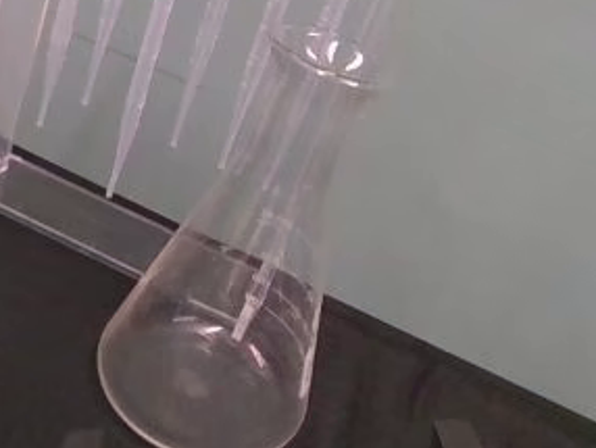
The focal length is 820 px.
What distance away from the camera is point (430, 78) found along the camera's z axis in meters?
0.628

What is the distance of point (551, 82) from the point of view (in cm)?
60.6

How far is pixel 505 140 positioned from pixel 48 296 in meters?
0.399

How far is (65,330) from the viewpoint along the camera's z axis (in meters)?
0.333

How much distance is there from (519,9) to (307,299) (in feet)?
1.210

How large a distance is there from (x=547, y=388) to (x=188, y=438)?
1.553ft

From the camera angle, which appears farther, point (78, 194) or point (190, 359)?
point (78, 194)

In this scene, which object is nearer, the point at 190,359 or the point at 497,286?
the point at 190,359

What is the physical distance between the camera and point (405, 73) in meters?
0.632

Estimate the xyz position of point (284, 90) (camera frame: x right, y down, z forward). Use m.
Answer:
(-0.005, -0.042, 0.259)

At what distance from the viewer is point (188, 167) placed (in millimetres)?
668

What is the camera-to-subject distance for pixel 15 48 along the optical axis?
1.194 feet

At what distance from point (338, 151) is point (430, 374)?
17.1 centimetres

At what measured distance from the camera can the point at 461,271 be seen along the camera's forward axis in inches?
26.88

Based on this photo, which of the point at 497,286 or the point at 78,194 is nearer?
the point at 78,194

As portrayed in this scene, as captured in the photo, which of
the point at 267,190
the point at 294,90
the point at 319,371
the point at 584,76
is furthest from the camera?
the point at 584,76

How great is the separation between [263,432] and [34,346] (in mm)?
95

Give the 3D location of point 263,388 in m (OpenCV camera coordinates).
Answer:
(-0.014, 0.063, 0.320)

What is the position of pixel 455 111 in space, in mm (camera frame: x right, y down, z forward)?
(118, -86, 633)

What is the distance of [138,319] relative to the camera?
0.308 meters

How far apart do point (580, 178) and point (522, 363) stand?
168 millimetres

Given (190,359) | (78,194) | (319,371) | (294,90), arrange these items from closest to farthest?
(294,90), (190,359), (319,371), (78,194)

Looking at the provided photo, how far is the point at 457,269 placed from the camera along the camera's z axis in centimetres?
68.4
